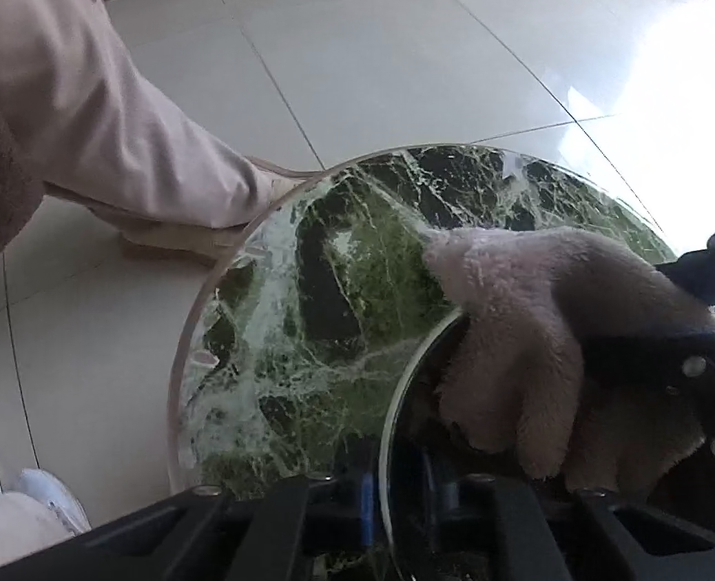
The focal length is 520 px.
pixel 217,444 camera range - 7 in.
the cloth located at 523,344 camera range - 6 in.
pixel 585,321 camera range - 6 in.
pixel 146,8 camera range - 42 in.
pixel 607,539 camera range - 3 in.
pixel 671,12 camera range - 55 in.
